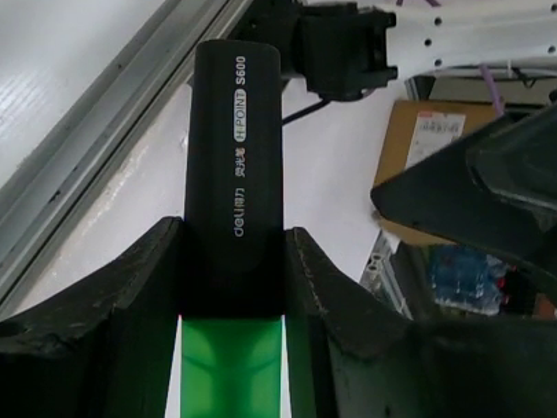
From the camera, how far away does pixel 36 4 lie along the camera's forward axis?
13.90 inches

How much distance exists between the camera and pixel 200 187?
140 millimetres

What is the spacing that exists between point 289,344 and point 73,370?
61 millimetres

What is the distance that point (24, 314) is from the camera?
8.3 cm

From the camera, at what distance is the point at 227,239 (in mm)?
138

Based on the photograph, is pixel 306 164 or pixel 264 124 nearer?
pixel 264 124

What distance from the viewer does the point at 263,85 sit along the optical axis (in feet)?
0.48

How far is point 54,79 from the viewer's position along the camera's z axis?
14.78 inches

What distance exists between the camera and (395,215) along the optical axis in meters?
0.21

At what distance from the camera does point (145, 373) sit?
0.337ft

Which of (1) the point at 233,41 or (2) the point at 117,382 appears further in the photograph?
(1) the point at 233,41

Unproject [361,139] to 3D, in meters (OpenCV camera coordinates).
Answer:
(0.122, -0.104, 0.809)

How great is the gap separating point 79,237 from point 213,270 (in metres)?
0.30

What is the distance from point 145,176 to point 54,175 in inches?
3.22

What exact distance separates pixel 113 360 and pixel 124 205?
14.82 inches

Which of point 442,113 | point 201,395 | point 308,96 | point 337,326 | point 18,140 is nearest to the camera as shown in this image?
point 337,326

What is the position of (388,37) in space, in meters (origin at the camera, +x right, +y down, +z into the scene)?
(0.095, -0.148, 0.462)

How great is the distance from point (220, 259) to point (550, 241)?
155mm

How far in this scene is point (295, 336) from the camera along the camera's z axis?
0.337 feet

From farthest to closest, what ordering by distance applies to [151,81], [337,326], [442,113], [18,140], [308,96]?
[442,113] → [308,96] → [151,81] → [18,140] → [337,326]

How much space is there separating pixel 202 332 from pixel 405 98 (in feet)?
2.70

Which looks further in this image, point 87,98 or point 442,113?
point 442,113

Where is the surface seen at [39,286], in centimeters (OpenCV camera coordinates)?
(-17.3, 5.6, 38.5)
